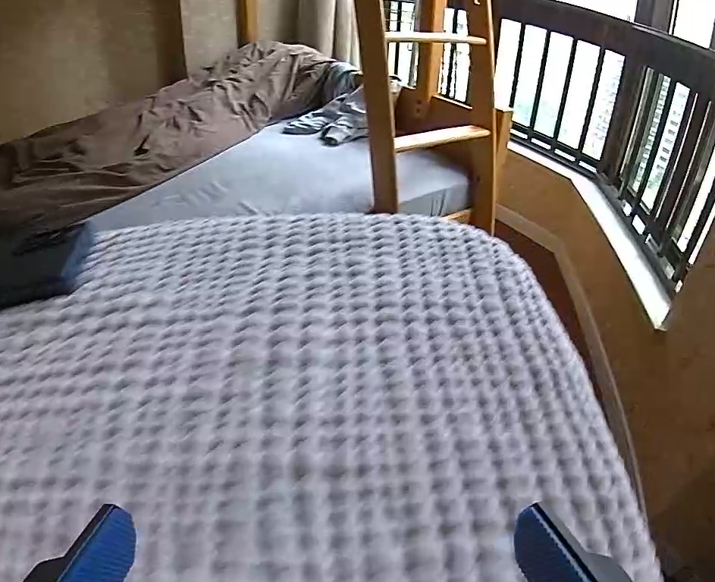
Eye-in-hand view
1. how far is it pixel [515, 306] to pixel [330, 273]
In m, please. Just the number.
0.1
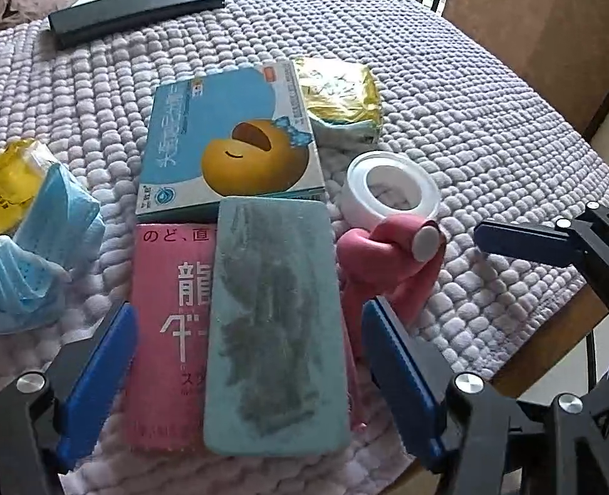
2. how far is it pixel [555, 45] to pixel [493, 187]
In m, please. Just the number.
1.0
